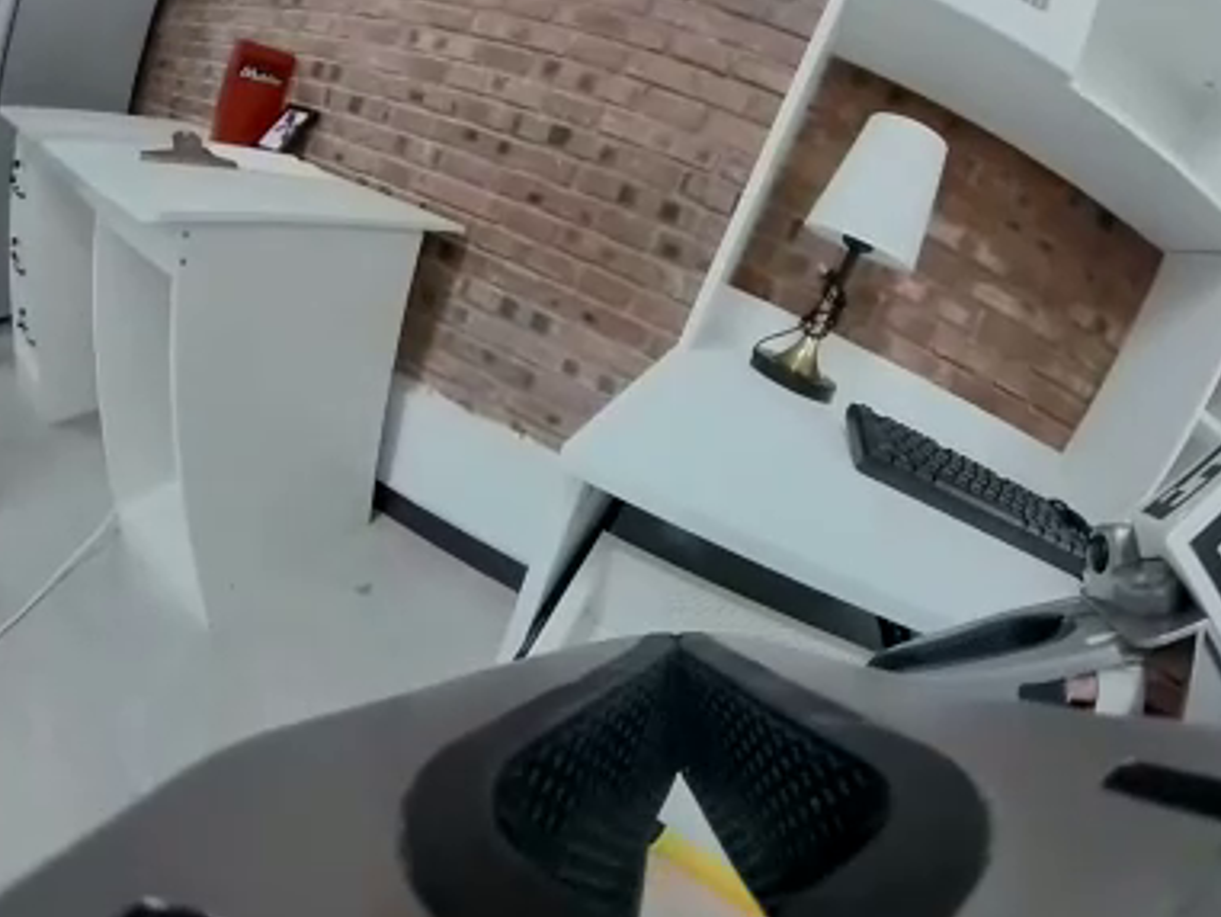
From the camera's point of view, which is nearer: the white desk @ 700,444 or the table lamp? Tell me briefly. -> Going with the white desk.
